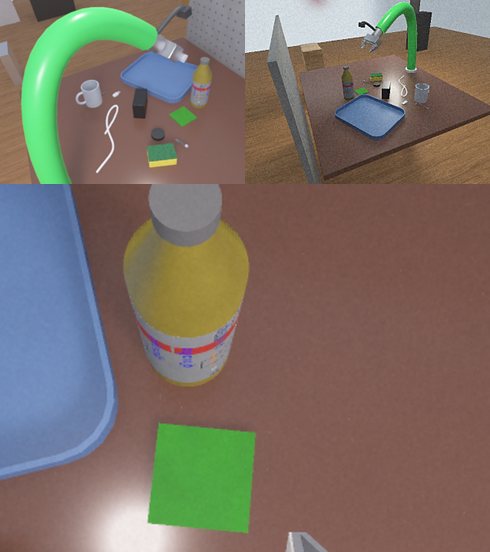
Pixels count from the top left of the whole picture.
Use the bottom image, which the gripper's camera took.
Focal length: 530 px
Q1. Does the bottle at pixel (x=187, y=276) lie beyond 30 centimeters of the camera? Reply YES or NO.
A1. NO

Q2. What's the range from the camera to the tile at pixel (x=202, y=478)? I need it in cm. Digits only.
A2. 38.9

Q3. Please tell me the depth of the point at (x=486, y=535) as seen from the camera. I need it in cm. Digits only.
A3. 40.5

